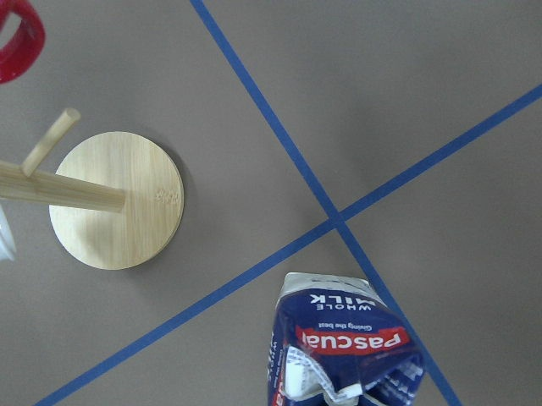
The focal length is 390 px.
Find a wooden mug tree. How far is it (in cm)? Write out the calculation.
Position in the image: (113, 194)
Edge pixels: (57, 235), (138, 135)
Span in pixels = √((138 - 57)² + (235 - 135)²) = 129 px
Physical span ≈ 12.1 cm
Depth = focal length · physical span / span in pixels = 390 · 12.1 / 129 = 36.6 cm
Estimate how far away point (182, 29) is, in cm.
38.4
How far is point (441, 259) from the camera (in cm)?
35.3
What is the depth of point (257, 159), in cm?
37.0
